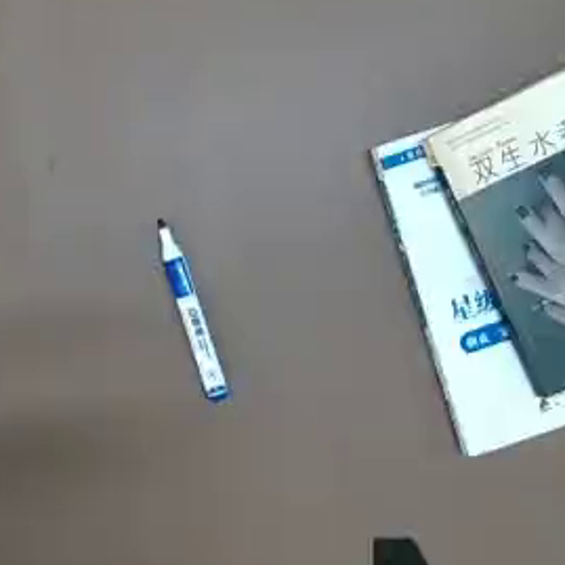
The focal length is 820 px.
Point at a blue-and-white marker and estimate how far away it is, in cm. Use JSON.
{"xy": [175, 265], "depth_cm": 58.2}
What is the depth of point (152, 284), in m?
0.592
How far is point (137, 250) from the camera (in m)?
0.590
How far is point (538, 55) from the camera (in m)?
0.595
